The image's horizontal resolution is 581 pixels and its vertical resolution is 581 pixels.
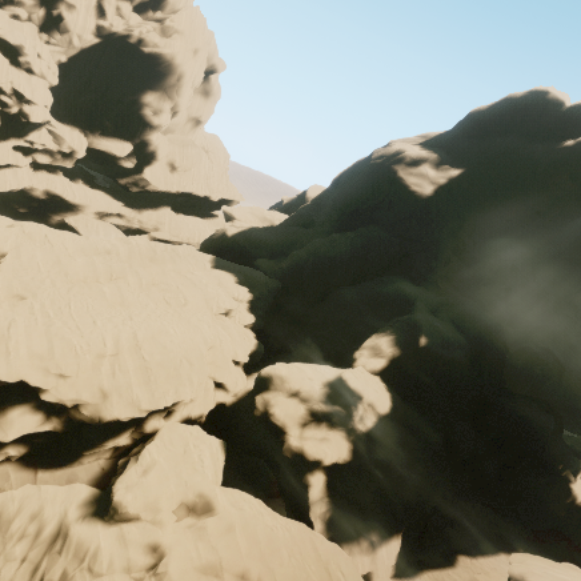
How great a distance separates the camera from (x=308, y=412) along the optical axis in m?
27.2

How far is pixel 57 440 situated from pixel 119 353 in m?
6.17

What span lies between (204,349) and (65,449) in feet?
33.7

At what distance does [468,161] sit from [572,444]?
3030cm

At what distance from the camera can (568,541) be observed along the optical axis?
3104 cm

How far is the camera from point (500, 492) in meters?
28.9

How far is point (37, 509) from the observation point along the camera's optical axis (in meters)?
22.5

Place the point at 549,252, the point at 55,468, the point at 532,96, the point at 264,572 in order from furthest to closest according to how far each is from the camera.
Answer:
the point at 532,96 → the point at 549,252 → the point at 55,468 → the point at 264,572

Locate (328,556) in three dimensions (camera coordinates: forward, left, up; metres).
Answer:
(22.17, -2.12, -14.93)

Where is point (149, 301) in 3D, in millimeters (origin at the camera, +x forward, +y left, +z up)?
(35392, 11096, -1157)

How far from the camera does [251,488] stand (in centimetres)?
3800

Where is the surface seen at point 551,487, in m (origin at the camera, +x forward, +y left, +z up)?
(30.85, -20.90, -15.77)

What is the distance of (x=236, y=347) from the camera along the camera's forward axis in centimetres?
3467

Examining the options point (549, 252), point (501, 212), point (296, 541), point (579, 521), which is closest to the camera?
point (296, 541)

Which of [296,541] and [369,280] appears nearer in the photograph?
[296,541]

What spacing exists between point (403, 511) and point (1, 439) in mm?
24064

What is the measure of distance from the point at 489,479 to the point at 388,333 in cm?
1312

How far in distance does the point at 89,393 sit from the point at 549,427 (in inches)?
1213

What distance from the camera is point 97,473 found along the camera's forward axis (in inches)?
967

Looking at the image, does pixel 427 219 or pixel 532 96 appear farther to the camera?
pixel 532 96

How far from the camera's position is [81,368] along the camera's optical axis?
87.8 feet

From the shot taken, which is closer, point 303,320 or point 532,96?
point 303,320

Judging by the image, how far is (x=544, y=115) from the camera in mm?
47687
